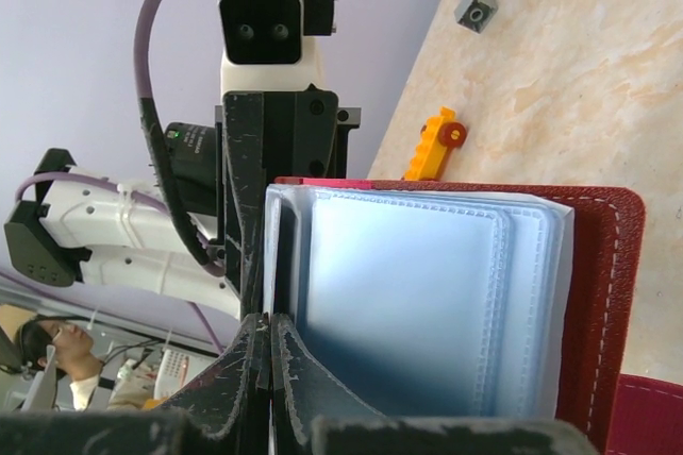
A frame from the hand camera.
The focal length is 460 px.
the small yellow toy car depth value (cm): 50.1
